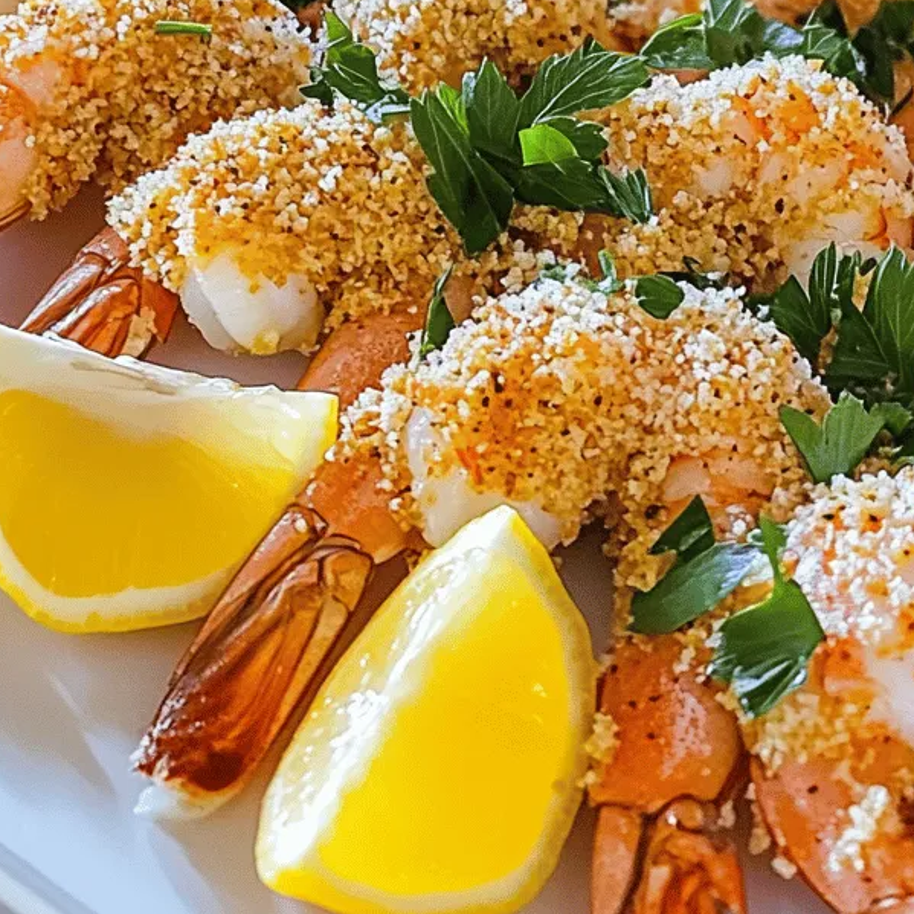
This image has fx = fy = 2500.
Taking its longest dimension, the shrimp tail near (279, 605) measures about 69mm.
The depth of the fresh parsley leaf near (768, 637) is 304mm.
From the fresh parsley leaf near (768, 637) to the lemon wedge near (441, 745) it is 41mm.
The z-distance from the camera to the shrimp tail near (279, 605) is 312mm.
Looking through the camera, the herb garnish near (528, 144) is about 347mm away.
